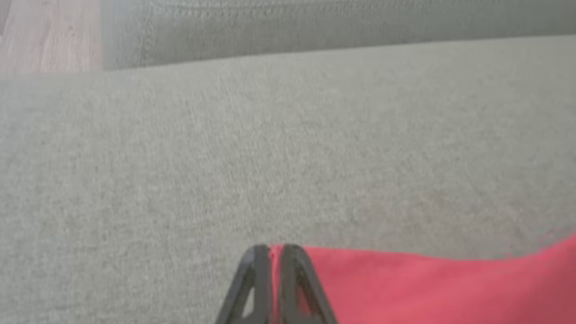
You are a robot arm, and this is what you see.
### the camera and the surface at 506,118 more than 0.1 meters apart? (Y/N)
Y

